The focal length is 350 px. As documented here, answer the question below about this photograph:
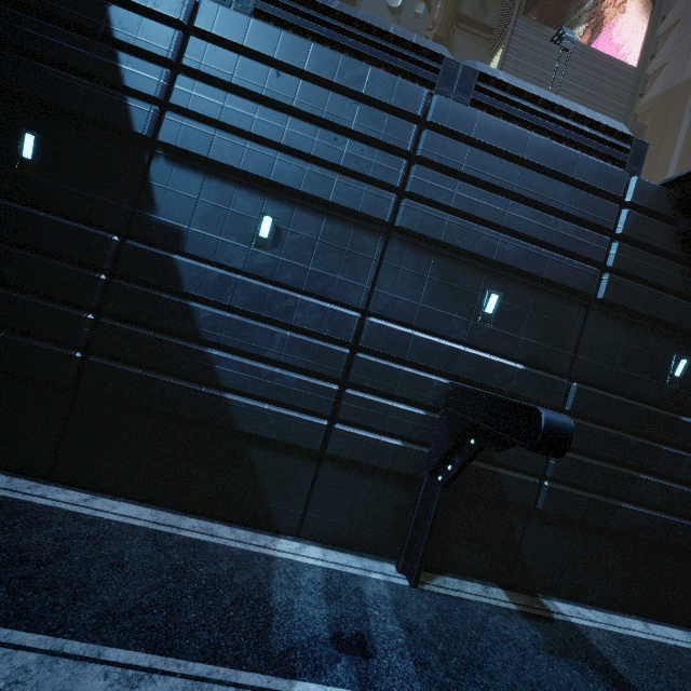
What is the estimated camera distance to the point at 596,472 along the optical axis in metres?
9.54

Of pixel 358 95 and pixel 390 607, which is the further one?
pixel 358 95

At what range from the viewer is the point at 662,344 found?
9969mm

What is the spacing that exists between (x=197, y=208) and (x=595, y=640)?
14151mm

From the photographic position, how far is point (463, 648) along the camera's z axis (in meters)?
6.79

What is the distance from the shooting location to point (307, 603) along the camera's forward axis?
6734 mm

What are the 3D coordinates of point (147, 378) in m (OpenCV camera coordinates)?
(-4.63, 0.77, 8.08)

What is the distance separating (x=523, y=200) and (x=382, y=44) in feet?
18.1

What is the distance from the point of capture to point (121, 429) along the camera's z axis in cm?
823

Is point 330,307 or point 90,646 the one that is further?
point 330,307

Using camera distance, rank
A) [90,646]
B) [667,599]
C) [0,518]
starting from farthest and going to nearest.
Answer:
[667,599], [0,518], [90,646]

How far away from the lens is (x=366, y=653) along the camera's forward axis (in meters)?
5.98

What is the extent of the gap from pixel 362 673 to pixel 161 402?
6.58 meters

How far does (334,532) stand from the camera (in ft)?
29.2

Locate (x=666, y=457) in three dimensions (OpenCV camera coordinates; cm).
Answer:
(911, 317, 980)

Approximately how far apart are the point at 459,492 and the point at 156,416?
8012mm

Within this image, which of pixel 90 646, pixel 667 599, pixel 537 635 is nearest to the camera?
pixel 90 646

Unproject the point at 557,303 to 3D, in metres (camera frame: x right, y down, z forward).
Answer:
(5.86, -1.15, 9.55)

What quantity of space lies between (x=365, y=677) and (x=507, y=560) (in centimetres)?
576

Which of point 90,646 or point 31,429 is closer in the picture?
point 90,646

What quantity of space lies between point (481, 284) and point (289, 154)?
234 inches

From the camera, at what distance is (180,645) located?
515 cm

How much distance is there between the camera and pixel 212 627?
5.59m
